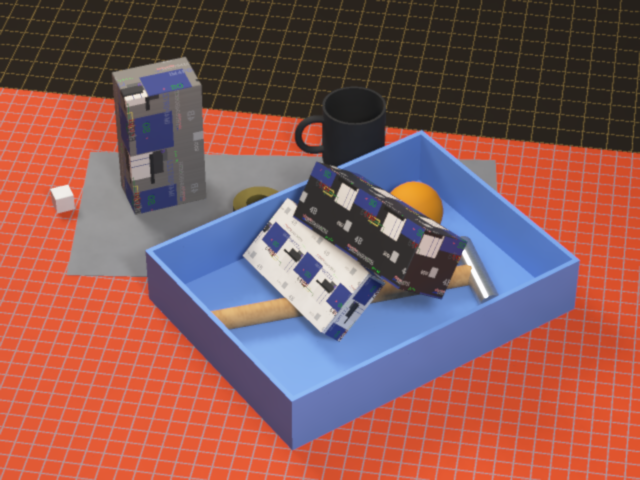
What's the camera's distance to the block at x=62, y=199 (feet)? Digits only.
8.1
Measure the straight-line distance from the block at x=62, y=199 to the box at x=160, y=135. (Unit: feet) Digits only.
0.5
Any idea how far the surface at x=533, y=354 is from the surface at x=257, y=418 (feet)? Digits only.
1.1
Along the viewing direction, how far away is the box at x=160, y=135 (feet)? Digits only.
7.9
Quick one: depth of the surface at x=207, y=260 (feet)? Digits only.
7.8
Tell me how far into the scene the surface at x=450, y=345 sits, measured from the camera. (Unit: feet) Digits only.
7.3
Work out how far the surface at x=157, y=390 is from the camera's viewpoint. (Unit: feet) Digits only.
7.4
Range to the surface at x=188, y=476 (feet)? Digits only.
7.0
